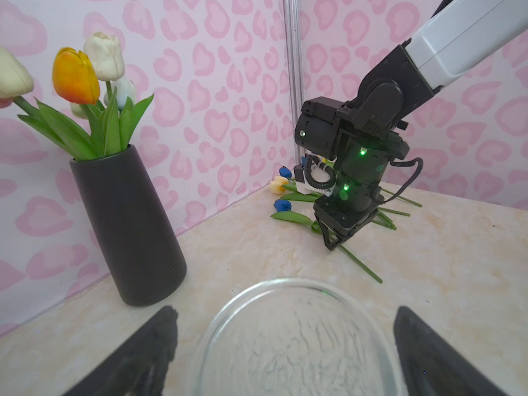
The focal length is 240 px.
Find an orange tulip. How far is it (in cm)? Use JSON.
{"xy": [74, 76], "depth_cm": 21.1}
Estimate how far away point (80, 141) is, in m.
0.267
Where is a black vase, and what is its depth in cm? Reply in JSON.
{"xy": [123, 205], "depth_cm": 30.1}
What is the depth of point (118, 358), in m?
0.068
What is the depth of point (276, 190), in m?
0.612
